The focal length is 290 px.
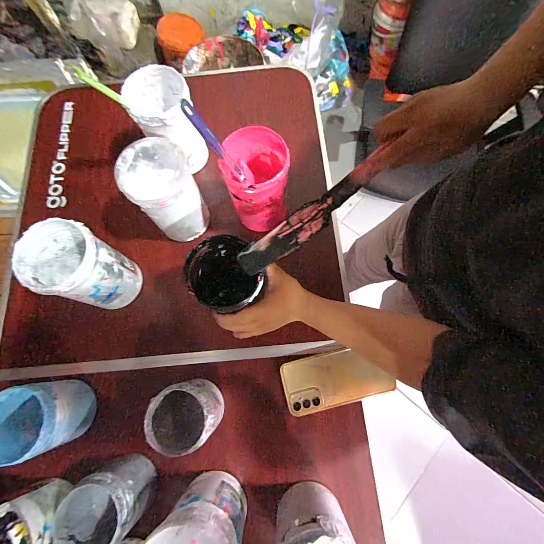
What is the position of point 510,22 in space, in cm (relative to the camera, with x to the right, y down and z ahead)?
(87.0, -91.0, 105.9)

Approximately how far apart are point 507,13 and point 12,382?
1.770m

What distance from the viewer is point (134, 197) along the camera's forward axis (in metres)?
0.371

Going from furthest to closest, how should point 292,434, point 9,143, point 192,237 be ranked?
point 9,143 > point 192,237 > point 292,434

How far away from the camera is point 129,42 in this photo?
4.234 feet

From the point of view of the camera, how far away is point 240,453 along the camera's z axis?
1.369 ft

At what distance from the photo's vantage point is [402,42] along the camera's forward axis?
3.770ft

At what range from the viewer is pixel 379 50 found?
1178 millimetres

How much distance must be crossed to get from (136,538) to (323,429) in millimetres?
292

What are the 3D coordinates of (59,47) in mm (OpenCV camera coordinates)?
(-854, -899, 1154)

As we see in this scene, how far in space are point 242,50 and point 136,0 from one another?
0.712 metres

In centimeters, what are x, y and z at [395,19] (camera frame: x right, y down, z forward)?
(46.6, -95.0, 108.9)

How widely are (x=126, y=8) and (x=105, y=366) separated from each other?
61.93 inches

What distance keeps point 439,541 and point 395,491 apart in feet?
0.621

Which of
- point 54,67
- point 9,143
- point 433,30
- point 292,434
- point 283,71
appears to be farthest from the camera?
point 433,30

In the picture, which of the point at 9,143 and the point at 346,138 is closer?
the point at 9,143

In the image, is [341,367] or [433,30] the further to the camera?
[433,30]

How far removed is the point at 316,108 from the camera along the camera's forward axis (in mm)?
604

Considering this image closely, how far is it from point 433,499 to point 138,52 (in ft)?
7.563

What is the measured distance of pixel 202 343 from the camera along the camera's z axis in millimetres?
458

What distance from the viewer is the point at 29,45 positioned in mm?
1108

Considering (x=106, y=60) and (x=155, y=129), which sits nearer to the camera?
(x=155, y=129)

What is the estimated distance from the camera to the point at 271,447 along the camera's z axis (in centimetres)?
42.0
